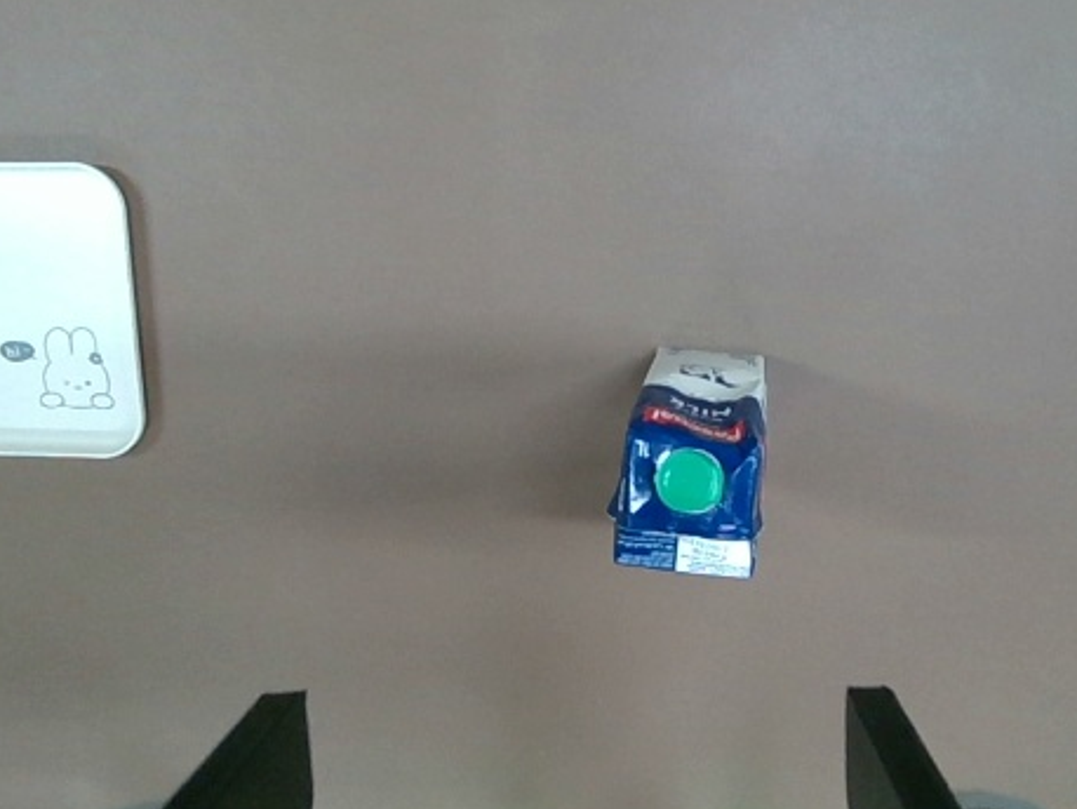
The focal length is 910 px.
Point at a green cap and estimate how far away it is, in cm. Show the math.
Pixel: (687, 476)
Endpoints: (654, 482), (723, 482)
Size in the image = 723 − 654 = 69 px
True size ≈ 3.4 cm
Distance = focal length × true size ÷ size in the image = 910 × 3.4 ÷ 69 = 44.8 cm
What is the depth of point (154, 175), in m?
0.651
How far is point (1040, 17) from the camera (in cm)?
58.1
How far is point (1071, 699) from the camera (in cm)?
66.4
